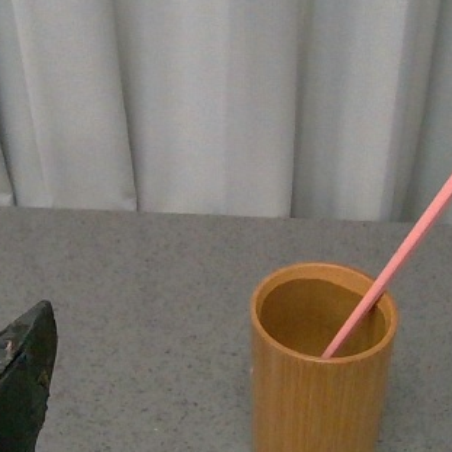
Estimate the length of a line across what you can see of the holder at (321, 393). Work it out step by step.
Physical size ≈ 7.4 cm
Opposite edges: (253, 383), (385, 383)
Size in pixels = 385 - 253 = 132 px
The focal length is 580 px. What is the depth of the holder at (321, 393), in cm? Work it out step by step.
Depth = focal length * physical size / size in pixels = 580 * 7.4 / 132 = 32.5 cm
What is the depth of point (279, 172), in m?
0.622
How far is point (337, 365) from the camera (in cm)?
29.5
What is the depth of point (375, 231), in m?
0.618
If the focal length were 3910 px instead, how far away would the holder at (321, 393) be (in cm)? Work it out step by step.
Depth = focal length * physical size / size in pixels = 3910 * 7.4 / 132 = 219.2 cm
